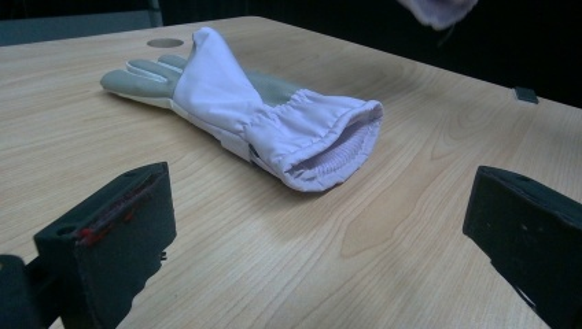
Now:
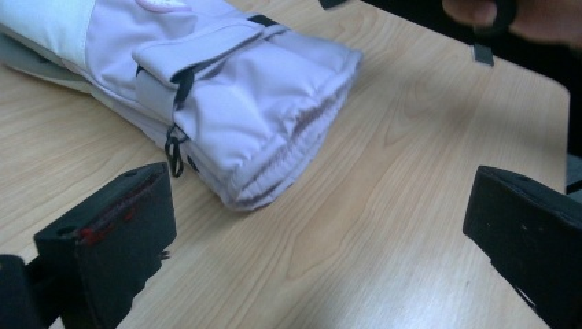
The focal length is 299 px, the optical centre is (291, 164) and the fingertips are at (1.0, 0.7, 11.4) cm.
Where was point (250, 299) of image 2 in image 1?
[305, 269]
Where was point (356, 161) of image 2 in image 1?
[403, 169]
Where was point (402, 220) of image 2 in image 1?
[455, 219]
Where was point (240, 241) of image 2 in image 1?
[296, 223]
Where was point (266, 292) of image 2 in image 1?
[321, 265]
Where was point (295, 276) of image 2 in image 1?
[349, 255]
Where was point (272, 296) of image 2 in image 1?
[326, 269]
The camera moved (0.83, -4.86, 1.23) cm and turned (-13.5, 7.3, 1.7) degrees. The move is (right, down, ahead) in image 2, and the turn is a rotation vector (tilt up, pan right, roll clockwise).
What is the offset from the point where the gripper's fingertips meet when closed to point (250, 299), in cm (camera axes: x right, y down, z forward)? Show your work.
In image 1: (305, 269)
Lens distortion: small
With the camera's turn undone = (305, 269) rotated by (13.5, -7.3, -1.7) degrees = (269, 195)
Disparity in y = 195 - 299 = -104 px
Pixels from centre = 195 - 164 = 31 px
Depth = (focal length * move down - pixels from centre * move ahead) / disparity = (299 * (-4.86) - 31 * 1.23) / (-104) = (-1453.14 - 38.13) / (-104) = -1491.27 / (-104) = 14.3 cm
Right of the camera = (x - centre x) * depth / focal length = (250 - 291) * 14.3 / 299 = -2.0 cm
Down from the camera = (y - centre y) * depth / focal length = (299 - 164) * 14.3 / 299 = 6.5 cm
From the fingertips = (right, down, depth) - fingertips = (-2.0, 6.5, 14.3) - (1.0, 0.7, 11.4) = (-3.0, 5.8, 2.9) cm
Between the fingers? no
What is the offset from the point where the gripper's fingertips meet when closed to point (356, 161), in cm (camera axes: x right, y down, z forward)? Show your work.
In image 1: (403, 169)
Lens distortion: small
With the camera's turn undone = (403, 169) rotated by (13.5, -7.3, -1.7) degrees = (362, 96)
Disparity in y = 96 - 161 = -65 px
Pixels from centre = 96 - 164 = -68 px
Depth = (focal length * move down - pixels from centre * move ahead) / disparity = (299 * (-4.86) - (-68) * 1.23) / (-65) = (-1453.14 - (-83.64)) / (-65) = -1369.5 / (-65) = 21.1 cm
Right of the camera = (x - centre x) * depth / focal length = (356 - 291) * 21.1 / 299 = 4.6 cm
Down from the camera = (y - centre y) * depth / focal length = (161 - 164) * 21.1 / 299 = -0.2 cm
From the fingertips = (right, down, depth) - fingertips = (4.6, -0.2, 21.1) - (1.0, 0.7, 11.4) = (3.6, -0.9, 9.7) cm
Between the fingers? no
